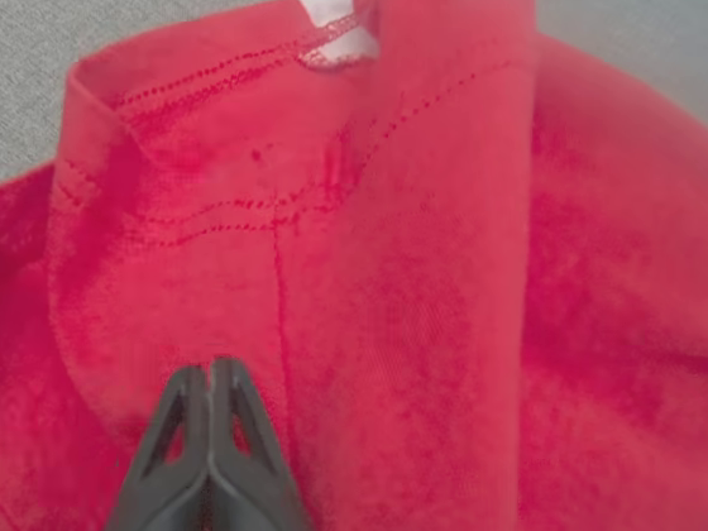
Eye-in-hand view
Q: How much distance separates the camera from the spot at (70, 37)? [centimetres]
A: 19.3 centimetres
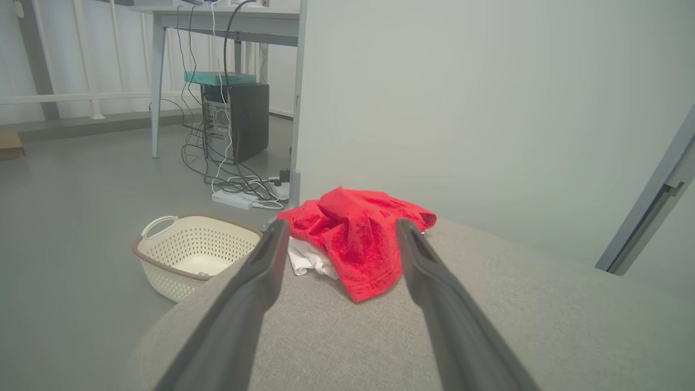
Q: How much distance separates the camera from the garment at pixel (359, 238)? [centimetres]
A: 30.9 centimetres
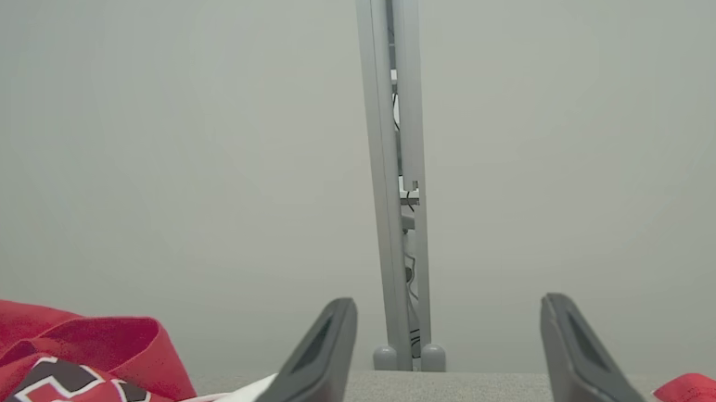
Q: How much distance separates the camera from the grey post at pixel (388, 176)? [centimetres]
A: 65.2 centimetres
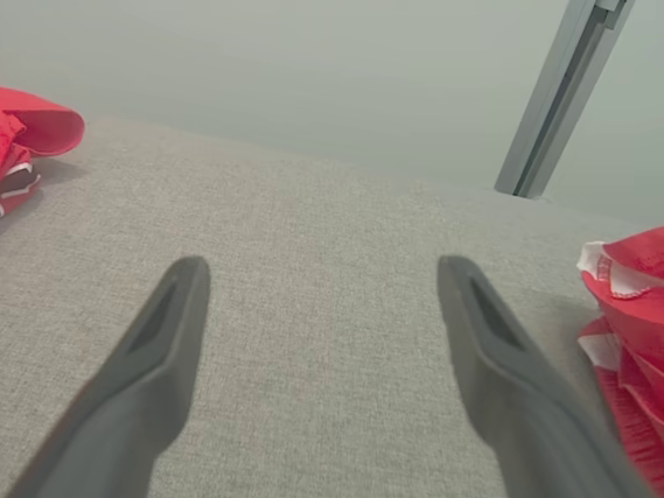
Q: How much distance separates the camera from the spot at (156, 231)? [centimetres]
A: 31.0 centimetres
